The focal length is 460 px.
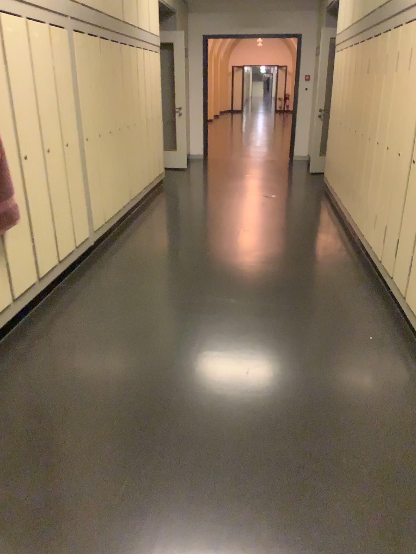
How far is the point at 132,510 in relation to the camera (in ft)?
5.33

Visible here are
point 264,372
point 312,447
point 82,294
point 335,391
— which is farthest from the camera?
point 82,294

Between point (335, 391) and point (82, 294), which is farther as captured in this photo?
point (82, 294)

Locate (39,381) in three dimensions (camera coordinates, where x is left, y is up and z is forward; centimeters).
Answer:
(85, -55, 233)

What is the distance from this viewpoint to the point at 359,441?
1.94 meters

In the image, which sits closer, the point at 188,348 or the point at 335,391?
the point at 335,391

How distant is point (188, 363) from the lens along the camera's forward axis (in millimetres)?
2490

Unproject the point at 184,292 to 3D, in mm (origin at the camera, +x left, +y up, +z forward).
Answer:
(165, -153, 3324)

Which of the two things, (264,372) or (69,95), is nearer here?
(264,372)

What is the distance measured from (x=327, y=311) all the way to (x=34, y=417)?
6.11ft

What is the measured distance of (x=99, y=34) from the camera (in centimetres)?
395

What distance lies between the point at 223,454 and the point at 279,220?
11.2ft

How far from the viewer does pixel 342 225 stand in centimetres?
490

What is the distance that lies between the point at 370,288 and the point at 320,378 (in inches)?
49.6

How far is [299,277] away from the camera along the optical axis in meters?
3.56

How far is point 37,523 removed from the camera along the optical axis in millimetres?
1578

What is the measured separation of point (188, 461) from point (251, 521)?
356 millimetres

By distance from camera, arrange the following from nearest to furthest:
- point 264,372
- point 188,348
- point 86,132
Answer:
1. point 264,372
2. point 188,348
3. point 86,132

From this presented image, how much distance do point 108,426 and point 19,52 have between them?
7.13 ft

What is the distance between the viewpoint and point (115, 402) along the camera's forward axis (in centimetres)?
218

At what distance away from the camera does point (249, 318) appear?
295 cm

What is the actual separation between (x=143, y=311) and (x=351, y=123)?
10.1ft

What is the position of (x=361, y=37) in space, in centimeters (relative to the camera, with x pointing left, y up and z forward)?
(-142, 214, 423)
